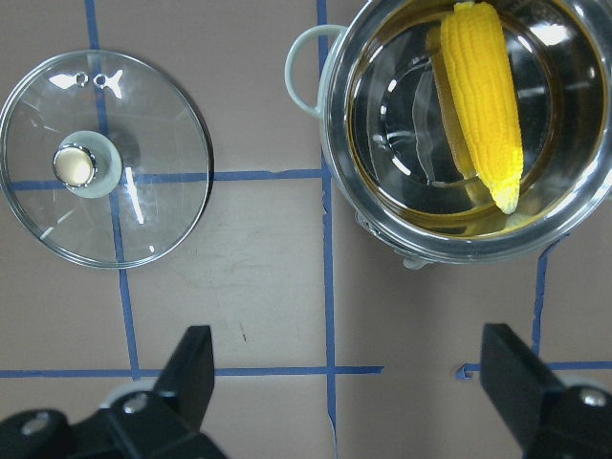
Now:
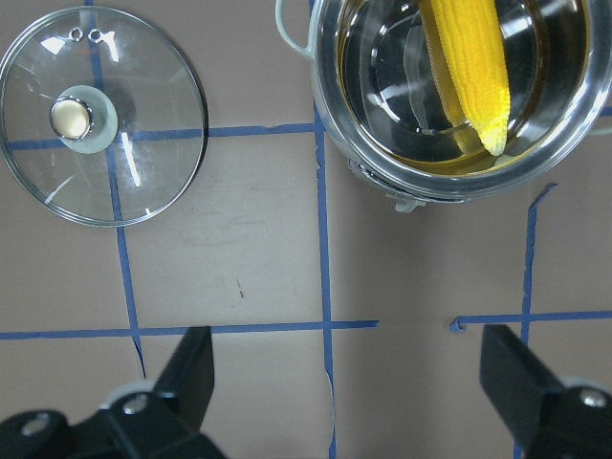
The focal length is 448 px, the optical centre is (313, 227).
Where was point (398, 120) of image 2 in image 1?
[406, 170]
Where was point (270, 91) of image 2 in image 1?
[277, 136]
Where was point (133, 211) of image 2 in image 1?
[136, 254]
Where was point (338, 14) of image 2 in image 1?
[350, 76]
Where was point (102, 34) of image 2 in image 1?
[108, 79]
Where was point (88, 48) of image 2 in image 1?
[93, 93]
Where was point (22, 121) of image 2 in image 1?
[25, 162]
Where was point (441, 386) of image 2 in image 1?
[446, 433]
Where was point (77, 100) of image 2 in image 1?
[81, 148]
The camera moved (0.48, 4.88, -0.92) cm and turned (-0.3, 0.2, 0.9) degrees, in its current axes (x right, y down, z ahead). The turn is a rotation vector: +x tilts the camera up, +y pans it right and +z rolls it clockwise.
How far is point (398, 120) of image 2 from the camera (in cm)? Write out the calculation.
Match in image 1: (406, 170)
Lens distortion: small
With the camera's turn undone = (406, 170) rotated by (0.3, -0.2, -0.9) degrees = (404, 166)
Parallax in y = 166 − 120 = 46 px
Pixels from centre = 166 − 227 = -61 px
Depth = (focal length × move down − pixels from centre × move ahead) ÷ parallax = (448 × 4.88 − (-61) × (-0.92)) ÷ 46 = (2186.24 − 56.12) ÷ 46 = 2130.12 ÷ 46 = 46.3 cm
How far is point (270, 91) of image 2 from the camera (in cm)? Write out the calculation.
Match in image 1: (277, 136)
Lens distortion: small
With the camera's turn undone = (277, 136) rotated by (0.3, -0.2, -0.9) degrees = (274, 134)
Parallax in y = 134 − 91 = 43 px
Pixels from centre = 134 − 227 = -93 px
Depth = (focal length × move down − pixels from centre × move ahead) ÷ parallax = (448 × 4.88 − (-93) × (-0.92)) ÷ 43 = (2186.24 − 85.56) ÷ 43 = 2100.68 ÷ 43 = 48.9 cm
